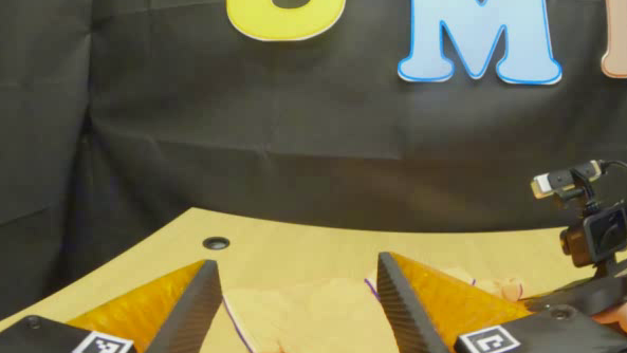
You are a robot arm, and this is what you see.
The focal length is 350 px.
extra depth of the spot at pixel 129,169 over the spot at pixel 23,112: 24.1 centimeters
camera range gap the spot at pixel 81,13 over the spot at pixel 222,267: 19.4 centimeters
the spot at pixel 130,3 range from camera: 77.8 centimeters
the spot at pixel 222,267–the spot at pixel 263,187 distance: 27.8 centimeters
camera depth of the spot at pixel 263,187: 81.9 centimeters
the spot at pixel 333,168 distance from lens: 76.4 centimeters
